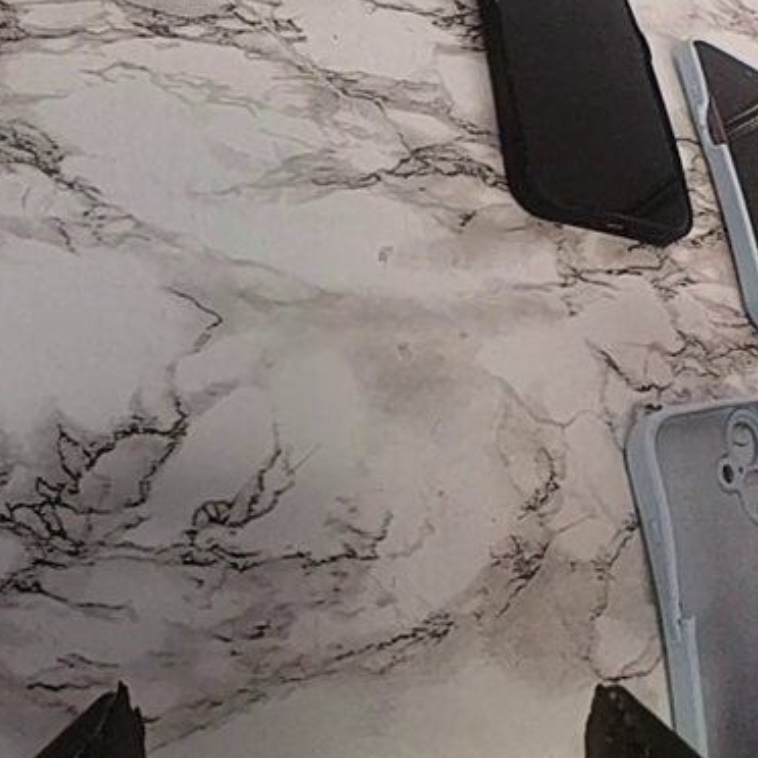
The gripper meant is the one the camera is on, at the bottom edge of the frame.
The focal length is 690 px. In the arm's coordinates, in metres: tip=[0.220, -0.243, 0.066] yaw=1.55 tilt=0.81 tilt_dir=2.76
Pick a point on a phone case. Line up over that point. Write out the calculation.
Phone case: at (736, 545)
Where the gripper would land: (274, 682)
Offset right in the picture ≈ 0.153 m
Offset up in the picture ≈ 0.028 m
Picture right, in the arm's axes = (cos(yaw), sin(yaw)) = (cos(1.55), sin(1.55)) = (0.021, 1.000)
Picture up, in the arm's axes = (-sin(yaw), cos(yaw)) = (-1.000, 0.021)
Move = offset right * picture right + offset up * picture up = 0.153 * (0.021, 1.000) + 0.028 * (-1.000, 0.021) = (-0.025, 0.154) m
Goal = tip + move = (0.220, -0.243) + (-0.025, 0.154) = (0.195, -0.089) m
Distance to move = sqrt((-0.025)^2 + 0.154^2) = 0.156 m
Lined up before moving (within 0.02 m)? 0.156 >= 0.02, so no
